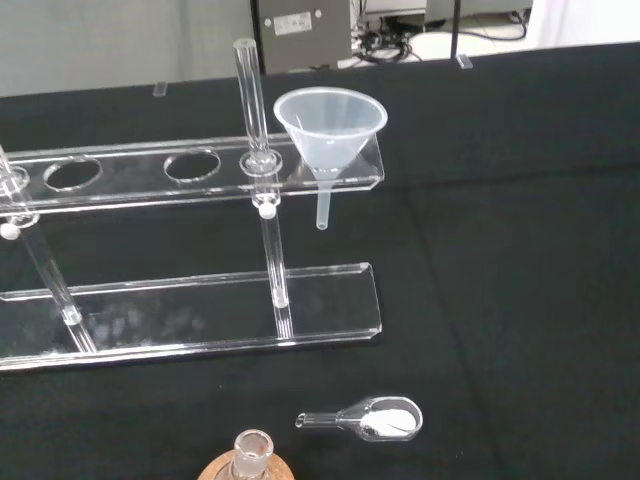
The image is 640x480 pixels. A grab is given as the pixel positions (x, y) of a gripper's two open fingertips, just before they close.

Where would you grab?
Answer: [[357, 397], [367, 444]]

